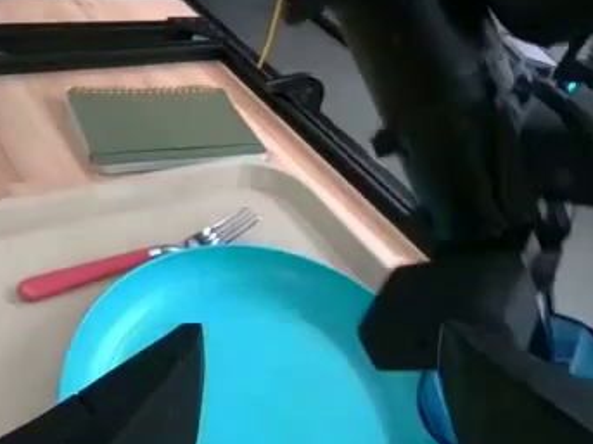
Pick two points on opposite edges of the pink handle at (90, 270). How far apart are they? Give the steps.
Physical size ≈ 10.1 cm
Edge pixels: (18, 295), (152, 250)
Size in the image = √((152 - 18)² + (295 - 250)²) = 141 px
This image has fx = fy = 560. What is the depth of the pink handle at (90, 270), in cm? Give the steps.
Distance = focal length × physical size / size in the image = 560 × 10.1 / 141 = 40.1 cm
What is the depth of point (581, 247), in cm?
237.5
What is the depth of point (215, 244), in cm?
46.6
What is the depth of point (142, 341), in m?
0.37
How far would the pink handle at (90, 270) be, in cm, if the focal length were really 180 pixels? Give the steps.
Distance = focal length × physical size / size in the image = 180 × 10.1 / 141 = 12.9 cm
